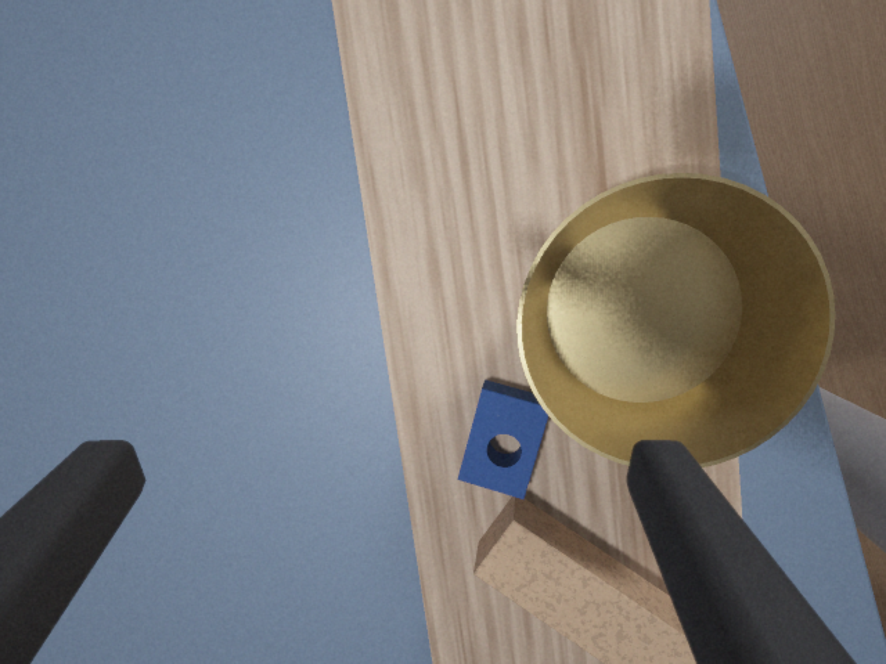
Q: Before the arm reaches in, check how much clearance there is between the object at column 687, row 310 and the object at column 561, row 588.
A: about 2.8 inches
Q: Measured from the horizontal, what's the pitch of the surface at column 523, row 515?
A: about 90°
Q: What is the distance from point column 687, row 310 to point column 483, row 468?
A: about 6.0 inches
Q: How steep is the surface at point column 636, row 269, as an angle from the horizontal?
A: about 0°
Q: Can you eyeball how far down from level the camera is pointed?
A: about 77°
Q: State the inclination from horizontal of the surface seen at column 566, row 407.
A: about 78°
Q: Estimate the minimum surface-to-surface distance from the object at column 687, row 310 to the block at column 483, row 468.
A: about 0.5 inches
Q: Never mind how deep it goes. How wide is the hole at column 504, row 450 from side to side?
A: about 0.8 inches
